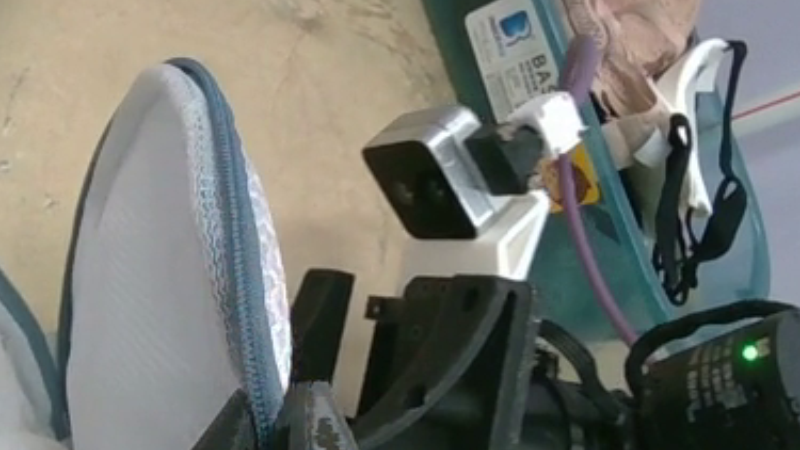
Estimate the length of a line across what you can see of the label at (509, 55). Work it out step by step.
True size ≈ 4.3 cm
Edge pixels: (479, 65), (548, 43)
Size in the image = √((548 − 479)² + (65 − 43)²) = 72 px
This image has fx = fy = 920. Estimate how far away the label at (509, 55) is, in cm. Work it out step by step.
Depth = focal length × true size ÷ size in the image = 920 × 4.3 ÷ 72 = 54.9 cm
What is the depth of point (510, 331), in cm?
25.6
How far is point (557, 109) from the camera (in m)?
0.303
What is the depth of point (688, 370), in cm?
29.7
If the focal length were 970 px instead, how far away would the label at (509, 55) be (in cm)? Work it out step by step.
Depth = focal length × true size ÷ size in the image = 970 × 4.3 ÷ 72 = 57.9 cm
